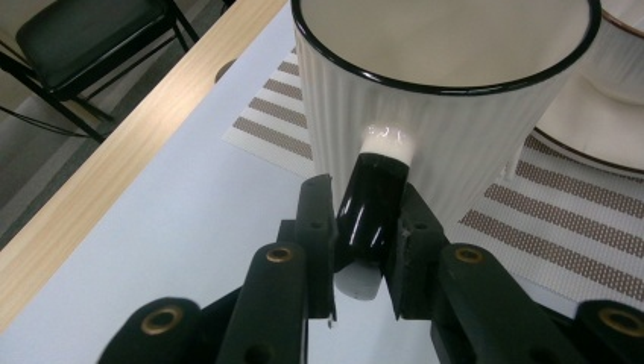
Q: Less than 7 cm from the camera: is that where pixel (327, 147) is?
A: No
